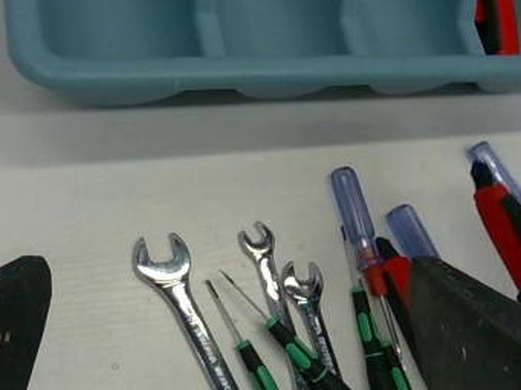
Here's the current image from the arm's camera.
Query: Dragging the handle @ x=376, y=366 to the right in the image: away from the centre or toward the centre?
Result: away from the centre
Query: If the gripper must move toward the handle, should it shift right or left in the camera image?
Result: right
